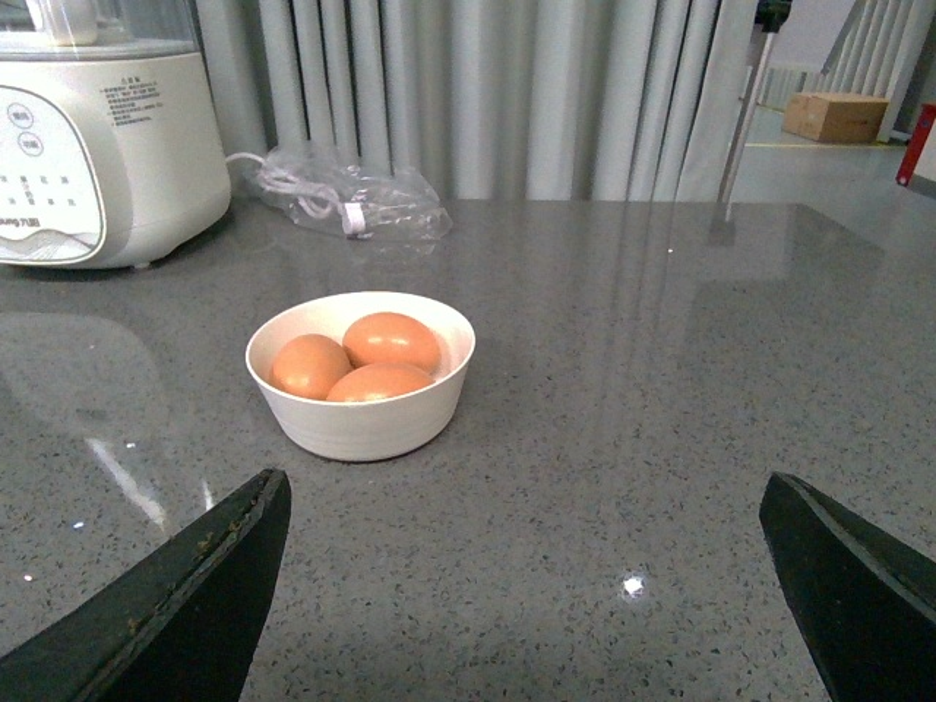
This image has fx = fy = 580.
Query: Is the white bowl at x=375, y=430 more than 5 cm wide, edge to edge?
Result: Yes.
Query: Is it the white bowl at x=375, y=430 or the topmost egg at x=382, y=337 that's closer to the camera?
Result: white bowl
